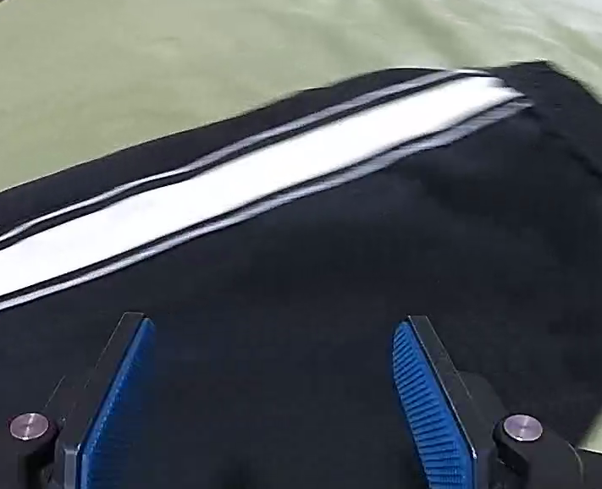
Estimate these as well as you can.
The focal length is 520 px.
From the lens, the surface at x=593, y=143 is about 9.1 inches away.
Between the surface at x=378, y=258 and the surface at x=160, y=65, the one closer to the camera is the surface at x=378, y=258.
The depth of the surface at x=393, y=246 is 8.7 inches.
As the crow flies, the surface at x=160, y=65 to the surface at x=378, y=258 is 11.1 inches.
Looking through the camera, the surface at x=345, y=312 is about 8.3 inches away.
